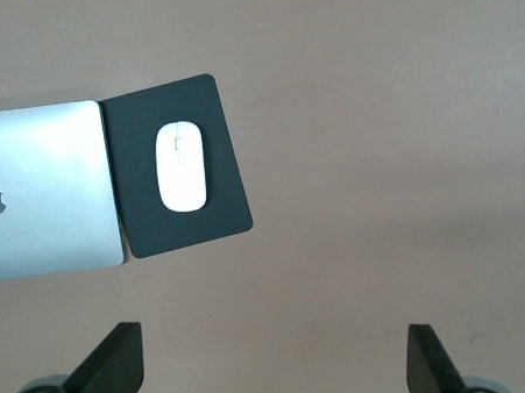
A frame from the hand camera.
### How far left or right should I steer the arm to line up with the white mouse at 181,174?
Looks like 142 millimetres left.

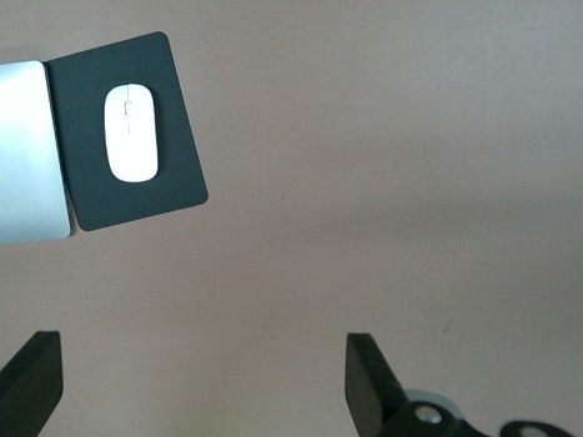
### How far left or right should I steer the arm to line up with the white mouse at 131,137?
Looks like 107 millimetres left.

